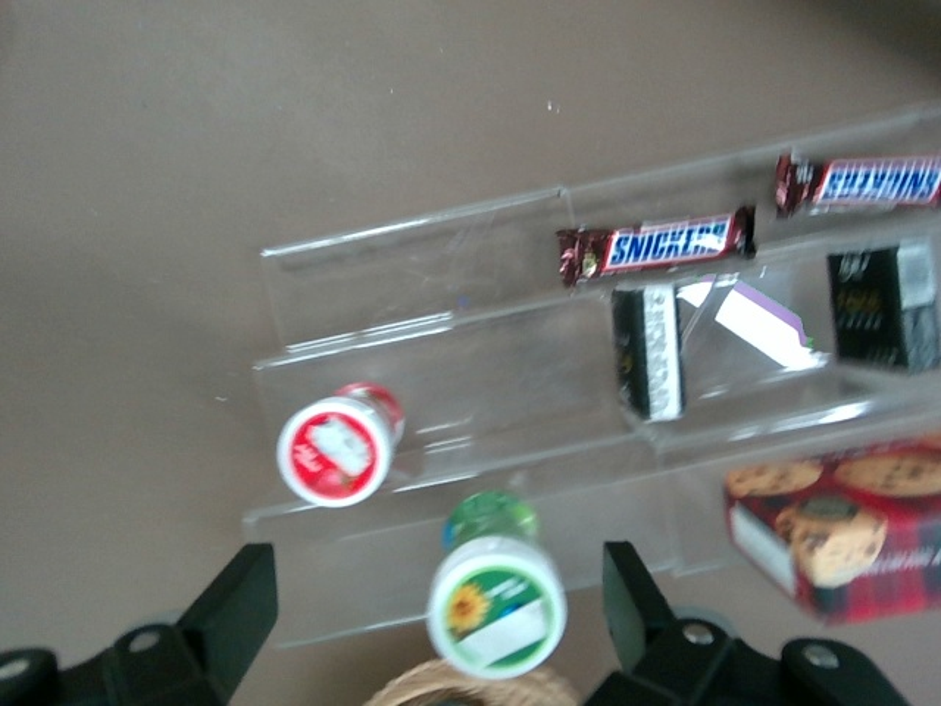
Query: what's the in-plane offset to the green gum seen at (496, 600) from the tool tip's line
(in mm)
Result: right 17, then down 56
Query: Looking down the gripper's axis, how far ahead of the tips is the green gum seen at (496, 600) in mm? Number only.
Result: 67
